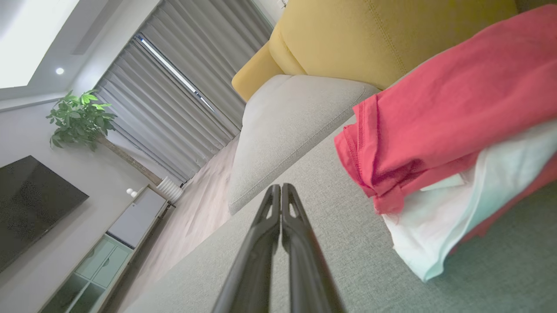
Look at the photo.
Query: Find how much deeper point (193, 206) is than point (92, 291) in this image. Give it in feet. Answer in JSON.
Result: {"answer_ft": 2.0}
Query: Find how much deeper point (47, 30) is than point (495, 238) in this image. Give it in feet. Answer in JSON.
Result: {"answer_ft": 6.2}
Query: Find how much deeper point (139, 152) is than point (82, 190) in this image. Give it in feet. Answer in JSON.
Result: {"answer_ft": 3.8}
